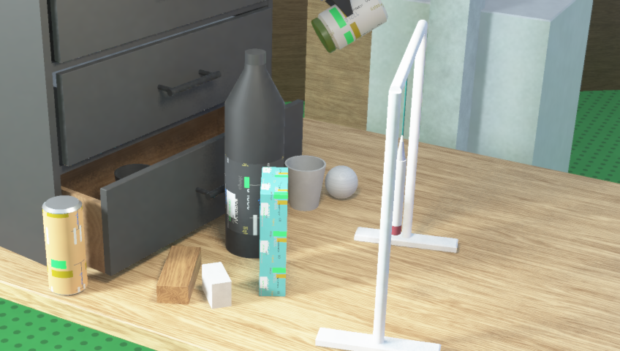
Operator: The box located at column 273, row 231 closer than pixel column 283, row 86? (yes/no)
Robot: yes
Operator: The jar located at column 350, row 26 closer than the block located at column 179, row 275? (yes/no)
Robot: no
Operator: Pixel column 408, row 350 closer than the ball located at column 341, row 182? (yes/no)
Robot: yes
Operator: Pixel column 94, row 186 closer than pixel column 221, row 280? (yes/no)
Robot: no
